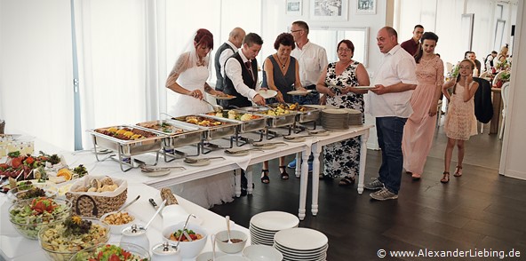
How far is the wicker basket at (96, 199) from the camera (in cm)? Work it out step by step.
Endpoints: (65, 196), (127, 196)
Real size: about 24.1 cm
Size in pixels = 127 - 65 = 62 px
Focal length: about 490 px
Depth = focal length * real size / size in pixels = 490 * 24.1 / 62 = 190.5 cm
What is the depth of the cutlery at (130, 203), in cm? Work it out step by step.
Endpoints: (118, 211), (140, 195)
Real size: about 11.5 cm
Size in pixels = sqrt((140 - 118)^2 + (211 - 195)^2) = 27 px
Depth = focal length * real size / size in pixels = 490 * 11.5 / 27 = 208.7 cm
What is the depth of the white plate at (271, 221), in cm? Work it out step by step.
Endpoints: (249, 220), (299, 220)
Real size: about 20.0 cm
Size in pixels = 299 - 249 = 50 px
Depth = focal length * real size / size in pixels = 490 * 20.0 / 50 = 196.0 cm
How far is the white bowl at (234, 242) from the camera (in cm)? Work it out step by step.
Endpoints: (215, 240), (247, 240)
Real size: about 11.0 cm
Size in pixels = 247 - 215 = 32 px
Depth = focal length * real size / size in pixels = 490 * 11.0 / 32 = 168.4 cm
